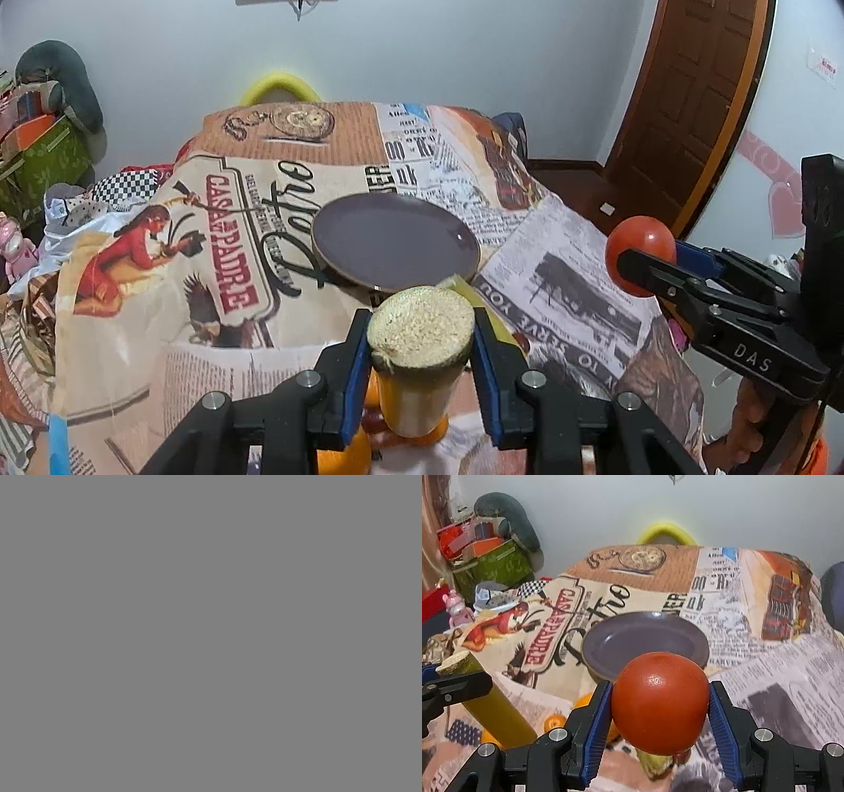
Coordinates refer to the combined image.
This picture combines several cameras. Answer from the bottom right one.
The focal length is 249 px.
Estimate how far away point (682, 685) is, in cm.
10.3
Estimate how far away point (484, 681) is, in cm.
13.5
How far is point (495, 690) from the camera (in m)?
0.153
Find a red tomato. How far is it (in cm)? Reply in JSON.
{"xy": [660, 703], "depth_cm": 9.9}
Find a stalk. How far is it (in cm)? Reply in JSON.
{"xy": [499, 713], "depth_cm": 15.5}
